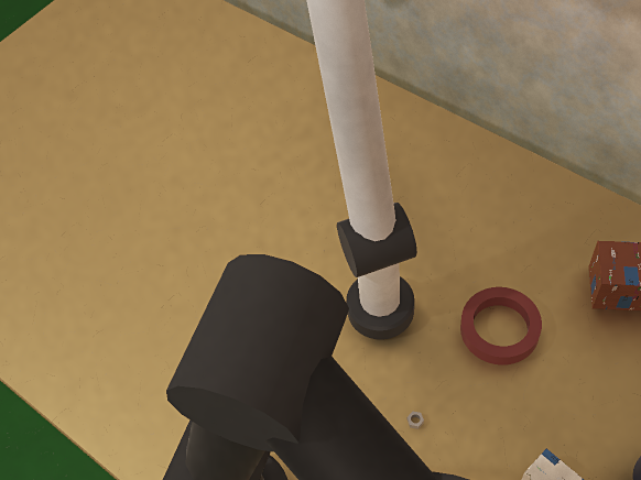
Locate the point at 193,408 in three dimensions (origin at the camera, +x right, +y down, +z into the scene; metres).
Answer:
(-0.089, 0.118, 0.575)

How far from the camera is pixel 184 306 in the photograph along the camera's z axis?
3.977ft

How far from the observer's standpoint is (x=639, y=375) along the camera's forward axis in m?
1.089

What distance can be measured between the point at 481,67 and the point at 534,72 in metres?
0.110

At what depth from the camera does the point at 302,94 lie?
4.675 feet

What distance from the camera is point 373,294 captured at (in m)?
1.086

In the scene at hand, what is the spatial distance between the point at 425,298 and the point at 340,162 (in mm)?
335

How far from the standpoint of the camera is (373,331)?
1.132 meters

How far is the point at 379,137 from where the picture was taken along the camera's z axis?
2.947 ft

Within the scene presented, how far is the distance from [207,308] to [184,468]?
13.59 inches

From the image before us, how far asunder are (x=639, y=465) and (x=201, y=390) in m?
0.673

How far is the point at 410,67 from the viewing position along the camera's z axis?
5.274ft

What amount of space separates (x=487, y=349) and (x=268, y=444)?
1.925ft

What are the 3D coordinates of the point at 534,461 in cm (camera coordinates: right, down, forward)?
(26.2, 27.1, 100.1)

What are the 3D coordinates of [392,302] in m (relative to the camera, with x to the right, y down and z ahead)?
(0.098, 0.084, 1.113)

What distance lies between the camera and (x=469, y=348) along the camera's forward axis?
1.126 m

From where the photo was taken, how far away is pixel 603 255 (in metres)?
1.114
